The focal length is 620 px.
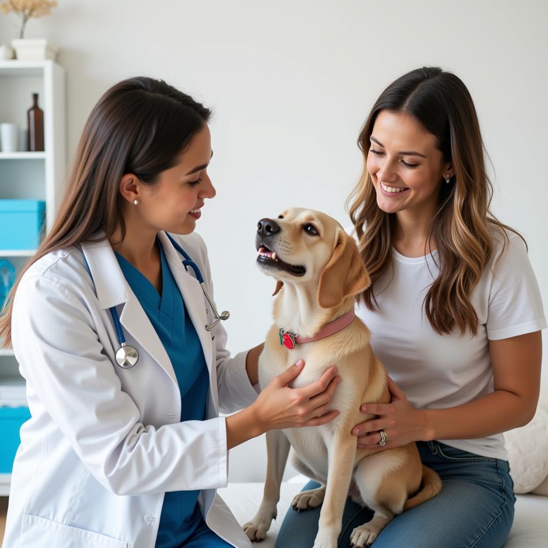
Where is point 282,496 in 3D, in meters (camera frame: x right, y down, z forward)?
(0.03, 0.75, 2.09)

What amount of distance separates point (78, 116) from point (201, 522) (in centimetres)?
244

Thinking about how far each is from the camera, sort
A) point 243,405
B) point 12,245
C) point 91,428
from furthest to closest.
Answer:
1. point 12,245
2. point 243,405
3. point 91,428

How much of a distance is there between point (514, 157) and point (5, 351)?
2.70 metres

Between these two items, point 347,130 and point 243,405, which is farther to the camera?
point 347,130

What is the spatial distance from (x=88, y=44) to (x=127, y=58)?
213 millimetres

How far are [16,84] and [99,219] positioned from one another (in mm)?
2332

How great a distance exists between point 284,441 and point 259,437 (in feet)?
5.19

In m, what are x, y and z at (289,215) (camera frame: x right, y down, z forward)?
(0.04, -0.15, 1.60)

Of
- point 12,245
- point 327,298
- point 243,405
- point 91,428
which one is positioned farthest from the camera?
point 12,245

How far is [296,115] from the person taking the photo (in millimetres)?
3152

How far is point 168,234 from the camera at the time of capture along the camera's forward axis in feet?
5.60

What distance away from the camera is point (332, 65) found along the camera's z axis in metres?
3.09

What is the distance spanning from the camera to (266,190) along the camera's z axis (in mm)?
3205

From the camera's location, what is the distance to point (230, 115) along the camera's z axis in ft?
10.4

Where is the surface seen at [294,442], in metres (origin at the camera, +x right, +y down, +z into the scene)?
(0.05, 0.44, 1.61)

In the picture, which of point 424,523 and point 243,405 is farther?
point 243,405

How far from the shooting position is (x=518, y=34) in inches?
116

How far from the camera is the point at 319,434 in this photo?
153 cm

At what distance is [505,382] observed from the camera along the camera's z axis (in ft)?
5.47

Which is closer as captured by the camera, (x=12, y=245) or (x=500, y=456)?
(x=500, y=456)

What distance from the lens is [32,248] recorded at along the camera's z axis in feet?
10.0

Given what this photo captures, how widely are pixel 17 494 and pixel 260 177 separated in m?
2.16
